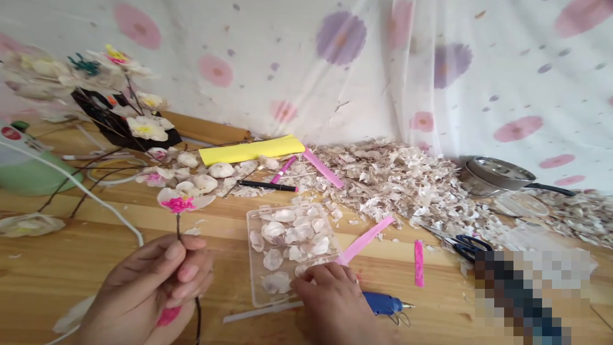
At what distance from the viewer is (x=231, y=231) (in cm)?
31.1

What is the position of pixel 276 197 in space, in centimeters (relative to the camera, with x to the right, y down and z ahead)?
(-6.7, 7.4, 38.7)

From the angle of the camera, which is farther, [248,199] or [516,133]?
[516,133]

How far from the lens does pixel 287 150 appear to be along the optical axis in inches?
19.64

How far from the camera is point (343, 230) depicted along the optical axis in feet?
1.127

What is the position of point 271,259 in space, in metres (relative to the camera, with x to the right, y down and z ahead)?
(-0.056, 0.186, 0.271)

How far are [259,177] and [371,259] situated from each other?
0.335 metres

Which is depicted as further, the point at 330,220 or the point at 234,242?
the point at 330,220

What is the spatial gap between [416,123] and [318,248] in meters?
0.456

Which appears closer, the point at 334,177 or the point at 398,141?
the point at 334,177

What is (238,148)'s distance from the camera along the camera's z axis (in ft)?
1.511

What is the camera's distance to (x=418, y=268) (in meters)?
0.301

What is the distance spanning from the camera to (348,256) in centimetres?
29.9

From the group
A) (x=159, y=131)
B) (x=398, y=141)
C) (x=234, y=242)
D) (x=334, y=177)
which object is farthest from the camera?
(x=398, y=141)

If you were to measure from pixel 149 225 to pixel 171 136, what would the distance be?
0.952 feet

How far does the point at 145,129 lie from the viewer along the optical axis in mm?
327

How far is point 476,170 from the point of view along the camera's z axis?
0.463 metres

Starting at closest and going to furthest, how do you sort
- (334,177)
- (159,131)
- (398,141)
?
1. (159,131)
2. (334,177)
3. (398,141)

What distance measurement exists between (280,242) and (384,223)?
23.0 cm

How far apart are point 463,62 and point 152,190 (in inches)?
26.95

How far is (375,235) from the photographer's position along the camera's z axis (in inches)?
13.49

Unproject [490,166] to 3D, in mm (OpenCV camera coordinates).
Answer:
(585, -25, 507)

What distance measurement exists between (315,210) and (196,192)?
0.236 meters
